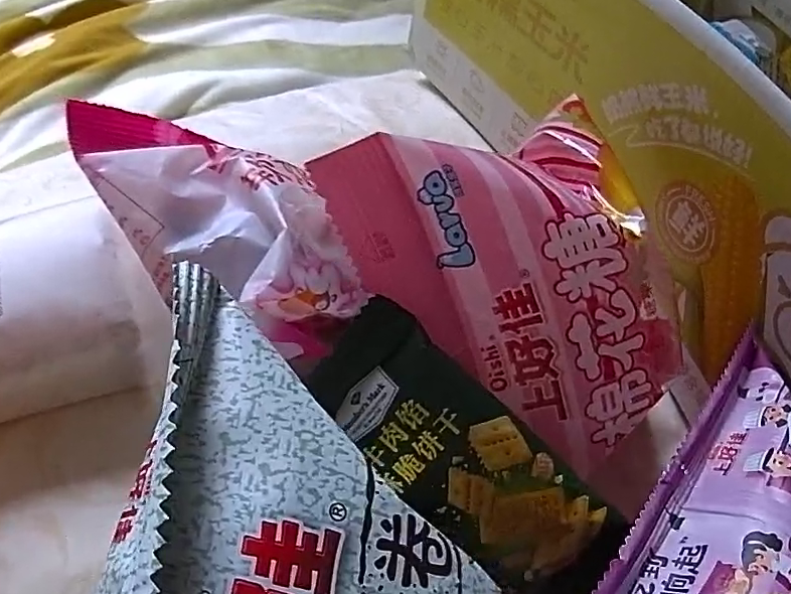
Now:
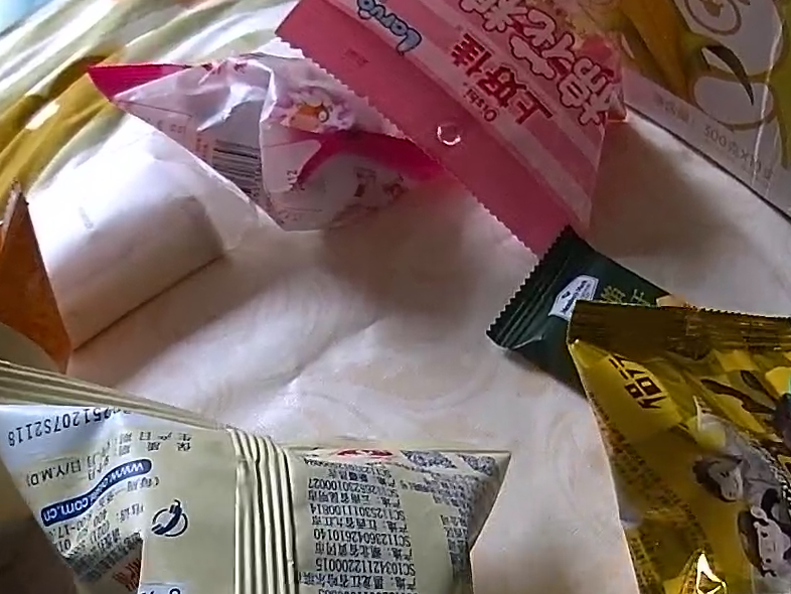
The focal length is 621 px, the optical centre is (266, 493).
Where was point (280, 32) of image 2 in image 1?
[313, 167]
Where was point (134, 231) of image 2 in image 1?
[46, 340]
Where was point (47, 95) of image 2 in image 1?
[48, 23]
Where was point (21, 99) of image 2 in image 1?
[21, 17]
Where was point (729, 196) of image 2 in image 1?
hidden
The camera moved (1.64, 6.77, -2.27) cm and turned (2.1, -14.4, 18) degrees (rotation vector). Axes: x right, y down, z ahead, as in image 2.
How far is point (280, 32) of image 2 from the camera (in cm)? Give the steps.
Match in image 1: (313, 167)
Lens distortion: too large to triangulate
Estimated depth ≈ 15.6 cm
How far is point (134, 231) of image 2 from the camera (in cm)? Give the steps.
Match in image 1: (46, 340)
Lens distortion: too large to triangulate
Estimated depth ≈ 19.5 cm
